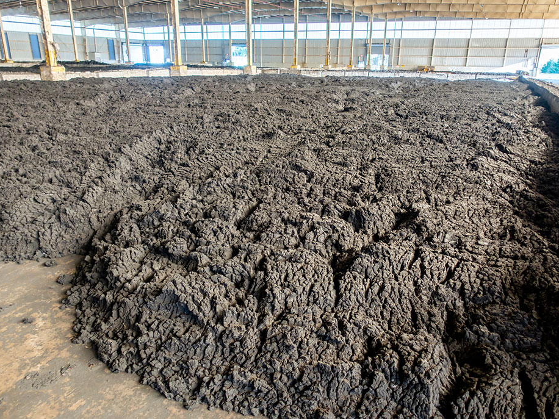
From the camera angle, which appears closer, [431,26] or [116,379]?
[116,379]

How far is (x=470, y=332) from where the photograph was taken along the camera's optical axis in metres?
2.90

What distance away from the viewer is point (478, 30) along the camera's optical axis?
37.5 meters

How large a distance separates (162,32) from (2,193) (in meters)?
49.3

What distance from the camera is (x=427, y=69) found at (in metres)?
30.1

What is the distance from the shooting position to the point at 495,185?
4.77 meters

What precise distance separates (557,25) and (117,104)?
40.9 meters

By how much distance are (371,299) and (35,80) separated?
10624 millimetres

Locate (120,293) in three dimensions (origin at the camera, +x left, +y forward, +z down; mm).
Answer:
(1328, 3608, 699)

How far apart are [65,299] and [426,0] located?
28579mm

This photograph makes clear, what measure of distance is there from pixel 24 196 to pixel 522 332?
5228 mm

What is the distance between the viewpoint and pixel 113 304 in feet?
11.7

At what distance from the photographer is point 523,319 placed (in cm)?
292

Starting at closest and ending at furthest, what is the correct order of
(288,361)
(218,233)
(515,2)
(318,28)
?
(288,361) → (218,233) → (515,2) → (318,28)

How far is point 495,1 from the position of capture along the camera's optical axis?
24.7 meters

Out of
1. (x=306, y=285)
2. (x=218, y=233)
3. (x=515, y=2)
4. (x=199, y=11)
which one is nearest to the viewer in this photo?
(x=306, y=285)

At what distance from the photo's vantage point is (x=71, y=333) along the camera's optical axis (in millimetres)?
3404

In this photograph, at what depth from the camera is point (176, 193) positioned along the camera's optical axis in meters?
5.15

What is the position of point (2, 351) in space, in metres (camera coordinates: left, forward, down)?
(2.02, 3.17, 1.04)

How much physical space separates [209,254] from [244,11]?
3416 centimetres

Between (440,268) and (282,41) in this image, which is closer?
(440,268)

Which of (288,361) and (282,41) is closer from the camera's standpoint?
(288,361)

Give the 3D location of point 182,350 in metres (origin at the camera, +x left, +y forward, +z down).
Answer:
(0.69, 3.05, 1.00)
